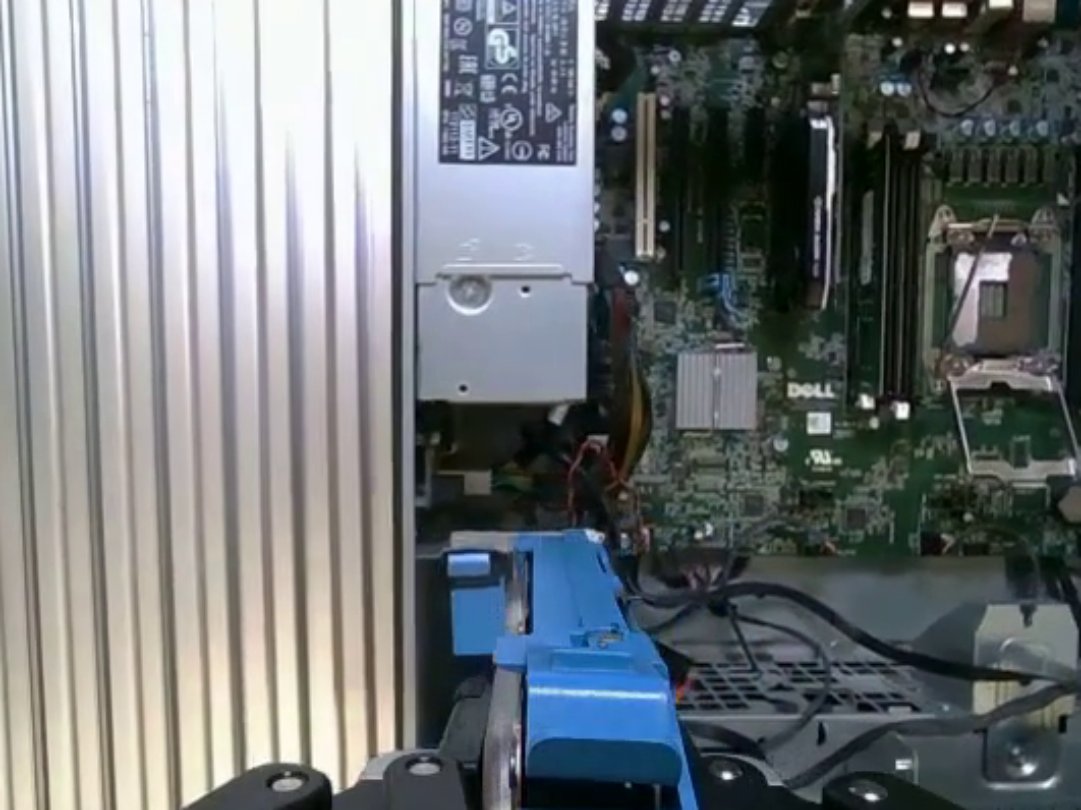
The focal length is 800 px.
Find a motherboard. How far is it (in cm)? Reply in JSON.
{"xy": [929, 395], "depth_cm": 44.3}
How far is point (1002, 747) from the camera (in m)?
0.370
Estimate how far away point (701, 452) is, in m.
0.445
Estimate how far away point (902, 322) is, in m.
0.438
